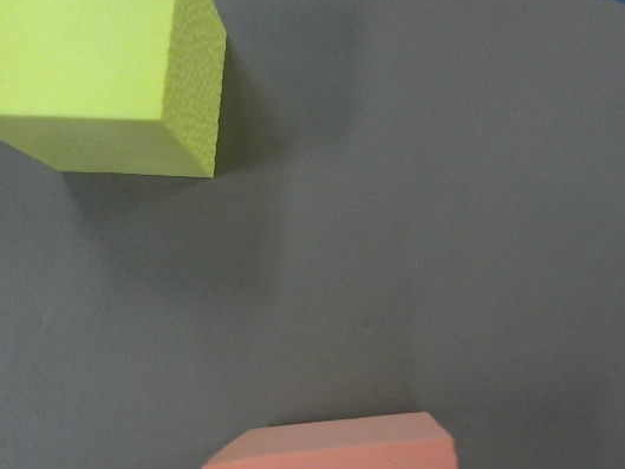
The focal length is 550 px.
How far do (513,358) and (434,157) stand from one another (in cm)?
7.9

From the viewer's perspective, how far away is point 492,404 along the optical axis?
0.634 feet

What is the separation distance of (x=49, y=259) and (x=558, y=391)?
196mm

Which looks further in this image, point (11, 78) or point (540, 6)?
point (540, 6)

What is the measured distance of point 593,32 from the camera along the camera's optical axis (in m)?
0.212

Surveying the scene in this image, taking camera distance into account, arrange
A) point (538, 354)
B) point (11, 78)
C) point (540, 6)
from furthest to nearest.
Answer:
point (540, 6) → point (538, 354) → point (11, 78)

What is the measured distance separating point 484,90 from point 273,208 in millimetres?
92

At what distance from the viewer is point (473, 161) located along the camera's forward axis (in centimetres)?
20.7

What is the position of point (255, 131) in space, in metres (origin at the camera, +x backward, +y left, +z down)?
(-0.215, 0.022, -0.040)

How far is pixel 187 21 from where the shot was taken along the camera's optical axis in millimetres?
171

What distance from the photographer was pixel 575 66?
0.689 feet

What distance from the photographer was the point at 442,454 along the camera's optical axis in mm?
131

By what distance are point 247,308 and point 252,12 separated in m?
0.119

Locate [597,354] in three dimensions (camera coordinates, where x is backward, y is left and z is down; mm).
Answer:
(-193, -100, 42)

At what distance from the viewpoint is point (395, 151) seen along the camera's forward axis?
210 mm

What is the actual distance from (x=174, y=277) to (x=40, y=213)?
6.1 cm

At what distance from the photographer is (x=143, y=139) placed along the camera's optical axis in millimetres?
171

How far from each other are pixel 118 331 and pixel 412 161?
0.423 ft

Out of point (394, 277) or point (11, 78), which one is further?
point (394, 277)

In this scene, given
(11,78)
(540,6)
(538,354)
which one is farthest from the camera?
(540,6)

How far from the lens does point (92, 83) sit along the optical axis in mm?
156

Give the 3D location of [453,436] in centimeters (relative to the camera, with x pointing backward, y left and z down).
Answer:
(-19.2, -5.0, 7.1)
